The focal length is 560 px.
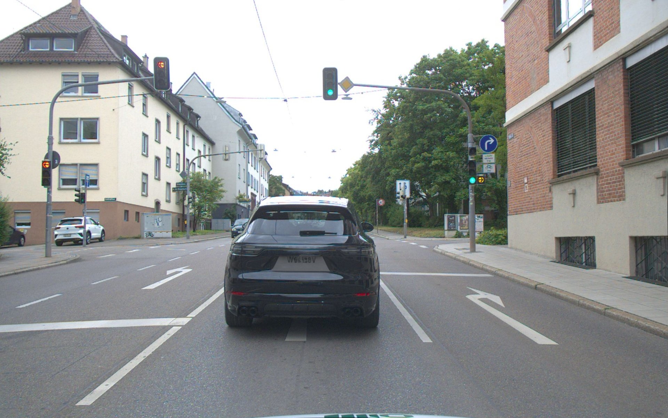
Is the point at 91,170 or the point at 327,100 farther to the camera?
the point at 91,170

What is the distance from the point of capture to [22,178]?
36.7m

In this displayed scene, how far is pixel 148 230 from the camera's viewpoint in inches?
1484

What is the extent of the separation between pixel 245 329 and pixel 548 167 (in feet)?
41.8

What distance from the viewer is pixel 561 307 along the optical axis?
9240 millimetres

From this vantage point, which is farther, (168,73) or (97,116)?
(97,116)

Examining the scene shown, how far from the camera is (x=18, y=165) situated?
36.7 metres

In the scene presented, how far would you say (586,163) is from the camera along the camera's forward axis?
14549mm

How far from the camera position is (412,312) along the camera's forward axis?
8.33 m

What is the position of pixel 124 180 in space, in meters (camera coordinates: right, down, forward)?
(-14.51, -1.60, 37.85)

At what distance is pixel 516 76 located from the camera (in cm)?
1921

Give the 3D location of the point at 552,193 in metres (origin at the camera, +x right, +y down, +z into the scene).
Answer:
(6.18, -0.35, 16.29)

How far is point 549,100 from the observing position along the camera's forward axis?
16.3 meters

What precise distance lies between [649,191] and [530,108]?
686 cm

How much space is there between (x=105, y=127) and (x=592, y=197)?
3212cm

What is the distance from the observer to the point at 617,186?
12657 mm

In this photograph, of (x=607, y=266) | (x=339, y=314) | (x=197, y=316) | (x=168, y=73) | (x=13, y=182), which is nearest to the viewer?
(x=339, y=314)

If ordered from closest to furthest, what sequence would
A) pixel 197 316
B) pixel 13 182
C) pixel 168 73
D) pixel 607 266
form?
1. pixel 197 316
2. pixel 607 266
3. pixel 168 73
4. pixel 13 182

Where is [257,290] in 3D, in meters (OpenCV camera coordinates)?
(-0.94, 0.93, 6.46)

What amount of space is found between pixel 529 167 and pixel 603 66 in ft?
17.3

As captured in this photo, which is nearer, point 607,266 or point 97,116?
point 607,266

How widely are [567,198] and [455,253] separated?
4.70m

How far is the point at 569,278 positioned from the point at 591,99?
16.4 feet
